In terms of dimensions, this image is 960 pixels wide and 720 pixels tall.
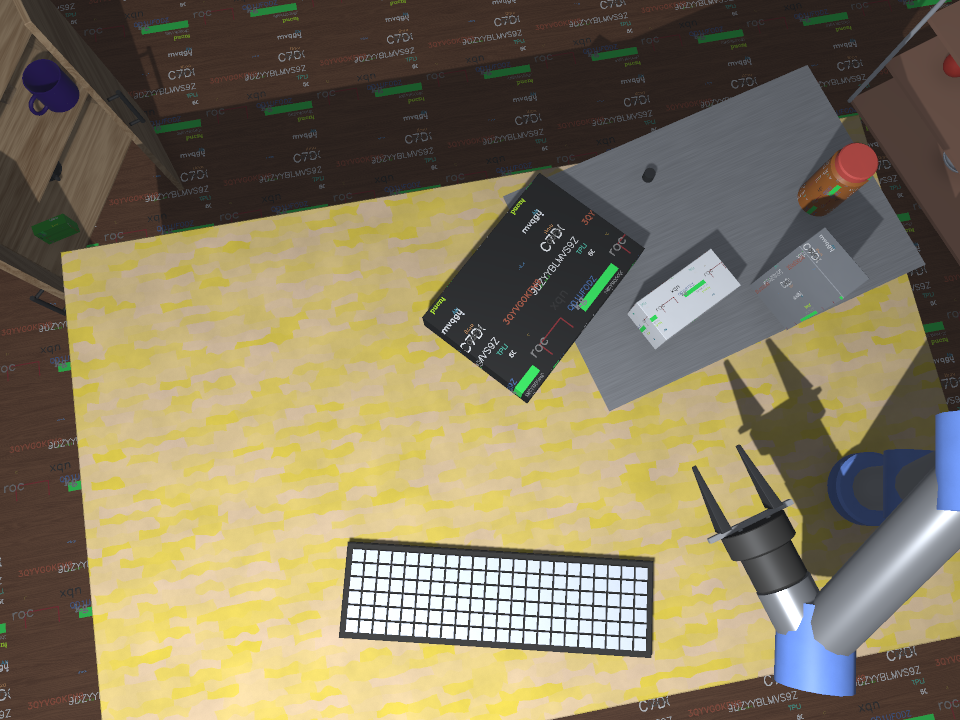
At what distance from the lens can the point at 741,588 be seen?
3.532 feet

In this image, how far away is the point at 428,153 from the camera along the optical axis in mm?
2144

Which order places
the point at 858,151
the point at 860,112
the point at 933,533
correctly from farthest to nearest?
the point at 860,112
the point at 858,151
the point at 933,533

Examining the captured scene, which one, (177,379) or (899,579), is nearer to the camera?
(899,579)

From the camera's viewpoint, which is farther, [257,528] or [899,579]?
[257,528]

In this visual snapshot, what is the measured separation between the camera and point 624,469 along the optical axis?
3.631 feet

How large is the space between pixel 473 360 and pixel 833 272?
499mm

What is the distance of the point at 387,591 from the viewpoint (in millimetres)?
1058

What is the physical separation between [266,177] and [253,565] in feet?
4.435

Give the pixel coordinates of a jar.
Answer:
(838, 179)

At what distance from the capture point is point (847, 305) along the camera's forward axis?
115.6 cm

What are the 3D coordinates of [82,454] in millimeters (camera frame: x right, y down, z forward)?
(-580, 138, 1104)

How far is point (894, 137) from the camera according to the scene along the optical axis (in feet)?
7.059

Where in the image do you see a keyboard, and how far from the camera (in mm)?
(497, 599), 1058 mm

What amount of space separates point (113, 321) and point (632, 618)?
0.876 metres

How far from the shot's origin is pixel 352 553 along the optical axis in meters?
1.068

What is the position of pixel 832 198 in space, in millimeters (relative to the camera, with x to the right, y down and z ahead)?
(517, -237, 1111)

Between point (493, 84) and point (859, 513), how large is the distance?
1590 millimetres

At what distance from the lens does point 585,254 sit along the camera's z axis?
111.1 cm
